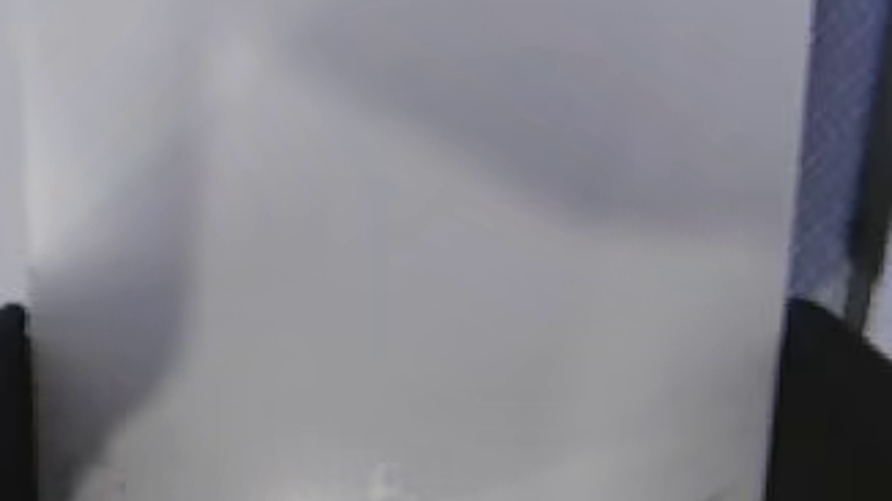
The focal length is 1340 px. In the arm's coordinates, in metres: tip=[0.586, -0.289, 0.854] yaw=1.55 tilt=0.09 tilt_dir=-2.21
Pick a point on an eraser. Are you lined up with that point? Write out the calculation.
Eraser: at (417, 187)
Where the gripper would land: (382, 386)
Offset right in the image: about 0.003 m
Offset up in the image: about 0.023 m
Image right, in the arm's axes = (cos(yaw), sin(yaw)) = (cos(1.55), sin(1.55)) = (0.021, 1.000)
Image up, in the arm's axes = (-sin(yaw), cos(yaw)) = (-1.000, 0.021)
Move = offset right * image right + offset up * image up = 0.003 * (0.021, 1.000) + 0.023 * (-1.000, 0.021) = (-0.023, 0.003) m
New position = tip + move = (0.586, -0.289) + (-0.023, 0.003) = (0.563, -0.286) m
Distance to move = sqrt((-0.023)^2 + 0.003^2) = 0.023 m
Lined up (within 0.02 m)? 0.023 >= 0.02, so no
